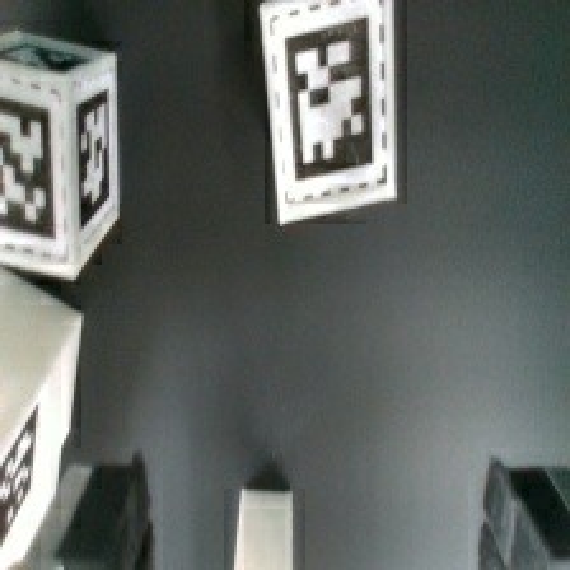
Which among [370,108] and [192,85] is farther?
[192,85]

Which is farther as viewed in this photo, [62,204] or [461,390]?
[461,390]

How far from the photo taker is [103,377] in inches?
5.95

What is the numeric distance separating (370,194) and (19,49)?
0.326 feet

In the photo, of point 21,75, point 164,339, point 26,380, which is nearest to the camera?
point 21,75

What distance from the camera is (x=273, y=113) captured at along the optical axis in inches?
3.92

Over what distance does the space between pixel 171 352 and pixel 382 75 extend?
0.094 meters

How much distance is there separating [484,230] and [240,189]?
0.084 meters

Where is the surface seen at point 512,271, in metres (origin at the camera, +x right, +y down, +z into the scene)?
(0.078, -0.002, 0.141)

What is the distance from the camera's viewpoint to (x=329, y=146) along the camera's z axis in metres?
0.102

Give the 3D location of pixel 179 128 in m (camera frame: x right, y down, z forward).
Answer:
(-0.036, -0.028, 0.131)

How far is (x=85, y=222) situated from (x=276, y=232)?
5.8 centimetres

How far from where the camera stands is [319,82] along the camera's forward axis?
0.322 ft

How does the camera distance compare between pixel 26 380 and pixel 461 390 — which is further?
pixel 461 390

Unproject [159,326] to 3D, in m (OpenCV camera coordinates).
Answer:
(-0.047, 0.010, 0.146)

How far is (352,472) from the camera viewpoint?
0.160 m

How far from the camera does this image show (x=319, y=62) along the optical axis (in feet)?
0.319

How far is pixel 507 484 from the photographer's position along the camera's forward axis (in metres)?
0.078

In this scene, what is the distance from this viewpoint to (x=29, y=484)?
130mm

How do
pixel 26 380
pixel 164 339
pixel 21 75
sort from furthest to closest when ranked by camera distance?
pixel 164 339 → pixel 26 380 → pixel 21 75

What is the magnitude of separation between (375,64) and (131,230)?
3.46 inches

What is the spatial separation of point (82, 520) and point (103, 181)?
0.070 metres

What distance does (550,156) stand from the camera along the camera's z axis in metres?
0.132
